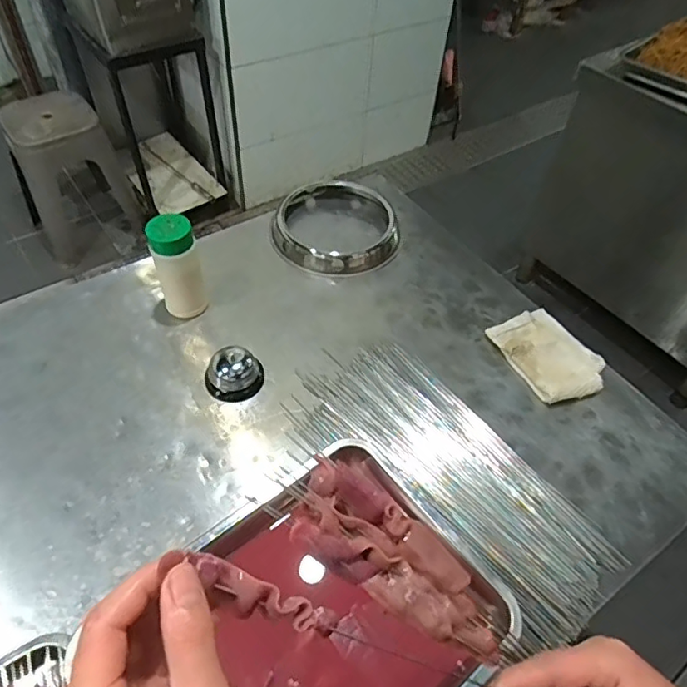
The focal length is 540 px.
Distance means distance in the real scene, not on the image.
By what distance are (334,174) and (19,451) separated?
1933mm

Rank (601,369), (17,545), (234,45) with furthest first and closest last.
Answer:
(234,45), (601,369), (17,545)

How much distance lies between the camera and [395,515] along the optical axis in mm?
346

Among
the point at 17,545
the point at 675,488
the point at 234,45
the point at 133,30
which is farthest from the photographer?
the point at 234,45

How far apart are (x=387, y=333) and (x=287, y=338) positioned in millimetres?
155

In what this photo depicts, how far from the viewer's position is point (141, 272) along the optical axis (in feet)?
2.932

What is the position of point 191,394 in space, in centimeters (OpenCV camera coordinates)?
(-20.8, 7.0, 74.8)

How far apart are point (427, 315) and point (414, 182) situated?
1.686 meters

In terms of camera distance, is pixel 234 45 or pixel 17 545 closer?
pixel 17 545

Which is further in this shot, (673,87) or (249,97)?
(249,97)

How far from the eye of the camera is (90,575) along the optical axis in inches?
23.66

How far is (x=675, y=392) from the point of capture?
5.544 ft

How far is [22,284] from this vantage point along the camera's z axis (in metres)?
1.848

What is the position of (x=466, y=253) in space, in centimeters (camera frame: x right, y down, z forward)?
(21.5, -15.8, 95.5)

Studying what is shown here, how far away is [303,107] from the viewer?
2.108m

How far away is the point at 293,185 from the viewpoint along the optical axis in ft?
7.355

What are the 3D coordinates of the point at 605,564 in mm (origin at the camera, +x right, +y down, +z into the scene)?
(308, 260, 643)

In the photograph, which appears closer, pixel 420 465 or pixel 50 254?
pixel 420 465

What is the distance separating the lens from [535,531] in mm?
644

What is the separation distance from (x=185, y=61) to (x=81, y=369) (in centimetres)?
168.0

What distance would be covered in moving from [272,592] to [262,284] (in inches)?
25.86

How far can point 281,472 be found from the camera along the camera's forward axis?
2.270 feet

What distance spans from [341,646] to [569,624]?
9.74 inches
